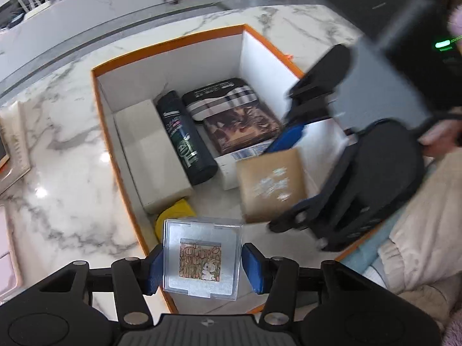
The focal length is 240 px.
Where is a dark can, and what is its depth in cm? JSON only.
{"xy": [187, 139], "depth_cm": 27.9}
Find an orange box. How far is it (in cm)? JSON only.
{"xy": [174, 41], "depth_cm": 24.1}
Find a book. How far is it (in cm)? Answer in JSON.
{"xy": [241, 126], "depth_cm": 29.7}
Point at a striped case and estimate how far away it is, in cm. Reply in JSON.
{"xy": [222, 96], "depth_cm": 31.6}
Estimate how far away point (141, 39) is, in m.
0.425
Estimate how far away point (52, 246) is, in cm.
26.4
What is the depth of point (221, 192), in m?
0.288
